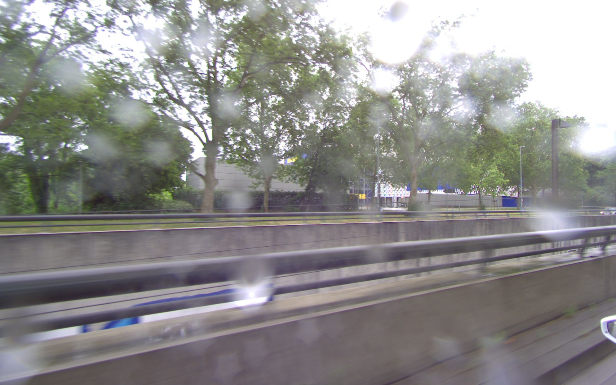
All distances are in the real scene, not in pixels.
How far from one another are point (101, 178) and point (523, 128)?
230 feet

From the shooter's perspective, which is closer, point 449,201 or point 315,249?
point 315,249

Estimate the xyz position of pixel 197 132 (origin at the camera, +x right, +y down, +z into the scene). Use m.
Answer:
(-8.69, -4.61, 24.26)

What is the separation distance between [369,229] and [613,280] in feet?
26.5

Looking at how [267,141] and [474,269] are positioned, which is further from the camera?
[267,141]

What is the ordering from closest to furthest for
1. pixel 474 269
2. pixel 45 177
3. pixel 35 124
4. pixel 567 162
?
pixel 474 269 < pixel 35 124 < pixel 45 177 < pixel 567 162

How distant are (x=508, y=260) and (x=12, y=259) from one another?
20761 mm

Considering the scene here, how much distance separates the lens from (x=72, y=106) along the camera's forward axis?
2498 centimetres

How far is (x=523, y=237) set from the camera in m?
18.6

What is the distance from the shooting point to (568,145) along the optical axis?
2382 inches

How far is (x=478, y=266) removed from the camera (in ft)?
53.4

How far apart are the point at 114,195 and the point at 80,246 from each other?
2569 cm

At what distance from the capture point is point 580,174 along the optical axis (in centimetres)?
7295

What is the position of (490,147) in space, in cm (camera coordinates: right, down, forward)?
(2177, -546, 3811)

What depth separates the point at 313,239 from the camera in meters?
11.1

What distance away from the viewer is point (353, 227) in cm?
1211

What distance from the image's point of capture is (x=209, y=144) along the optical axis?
72.7 ft

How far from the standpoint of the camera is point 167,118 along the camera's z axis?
76.1 feet

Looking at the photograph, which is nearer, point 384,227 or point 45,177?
point 384,227

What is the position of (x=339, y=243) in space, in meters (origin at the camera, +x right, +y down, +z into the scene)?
(1.10, 1.76, 11.76)

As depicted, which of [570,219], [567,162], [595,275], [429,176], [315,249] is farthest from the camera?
[567,162]

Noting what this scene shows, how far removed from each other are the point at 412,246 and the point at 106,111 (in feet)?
111

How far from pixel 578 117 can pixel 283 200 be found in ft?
188
